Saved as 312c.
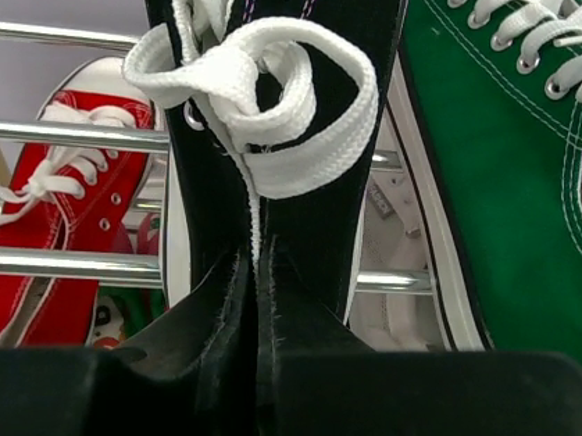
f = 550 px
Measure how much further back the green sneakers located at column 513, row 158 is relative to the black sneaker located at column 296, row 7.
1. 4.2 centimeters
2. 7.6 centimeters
2
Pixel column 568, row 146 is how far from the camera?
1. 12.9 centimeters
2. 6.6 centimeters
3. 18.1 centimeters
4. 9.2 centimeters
3
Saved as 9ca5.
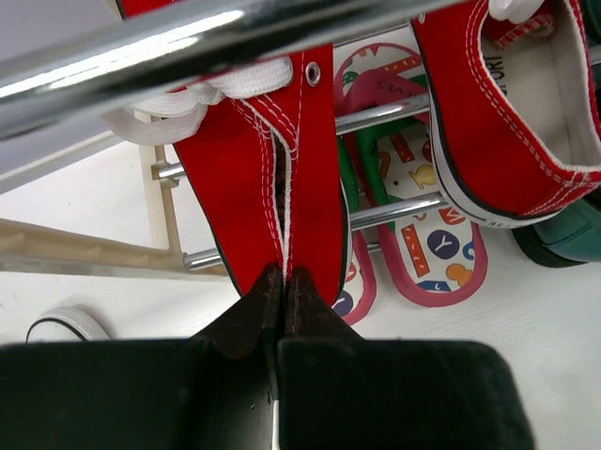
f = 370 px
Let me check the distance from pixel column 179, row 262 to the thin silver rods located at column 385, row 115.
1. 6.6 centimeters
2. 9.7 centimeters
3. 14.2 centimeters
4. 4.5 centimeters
3
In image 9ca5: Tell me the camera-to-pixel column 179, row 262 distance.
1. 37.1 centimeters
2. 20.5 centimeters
2
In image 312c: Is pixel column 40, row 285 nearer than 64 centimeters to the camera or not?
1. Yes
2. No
1
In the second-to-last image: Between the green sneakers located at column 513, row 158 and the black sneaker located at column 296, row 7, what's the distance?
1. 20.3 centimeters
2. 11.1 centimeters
2
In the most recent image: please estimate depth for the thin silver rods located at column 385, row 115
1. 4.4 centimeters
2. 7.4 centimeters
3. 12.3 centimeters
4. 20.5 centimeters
4
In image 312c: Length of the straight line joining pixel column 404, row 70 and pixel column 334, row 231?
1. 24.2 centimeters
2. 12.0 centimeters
2
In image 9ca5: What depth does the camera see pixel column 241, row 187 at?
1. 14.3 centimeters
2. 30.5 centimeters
1
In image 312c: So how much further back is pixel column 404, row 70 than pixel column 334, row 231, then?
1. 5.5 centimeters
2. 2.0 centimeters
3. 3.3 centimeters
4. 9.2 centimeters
4
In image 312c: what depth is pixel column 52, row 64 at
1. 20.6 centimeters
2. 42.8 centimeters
2
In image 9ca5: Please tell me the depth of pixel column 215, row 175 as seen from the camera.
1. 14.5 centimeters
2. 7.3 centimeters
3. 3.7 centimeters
1
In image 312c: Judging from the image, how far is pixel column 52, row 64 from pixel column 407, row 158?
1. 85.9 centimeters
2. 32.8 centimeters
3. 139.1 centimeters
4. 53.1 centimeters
2
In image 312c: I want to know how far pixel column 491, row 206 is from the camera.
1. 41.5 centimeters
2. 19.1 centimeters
2
